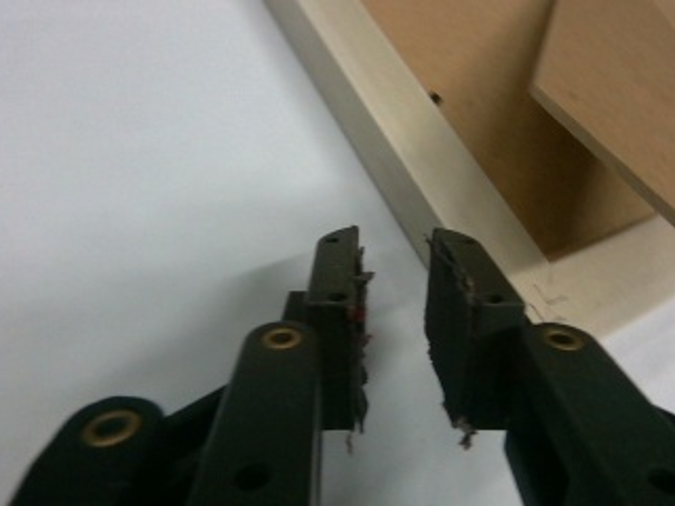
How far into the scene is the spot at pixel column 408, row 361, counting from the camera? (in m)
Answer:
0.121 meters
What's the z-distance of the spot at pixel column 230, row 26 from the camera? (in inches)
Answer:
6.8 inches
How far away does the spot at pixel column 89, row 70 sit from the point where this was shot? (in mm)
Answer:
150 millimeters
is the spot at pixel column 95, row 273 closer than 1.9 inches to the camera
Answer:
No
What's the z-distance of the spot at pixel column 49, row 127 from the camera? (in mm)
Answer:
137 millimeters
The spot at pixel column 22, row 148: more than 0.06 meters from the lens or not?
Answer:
Yes
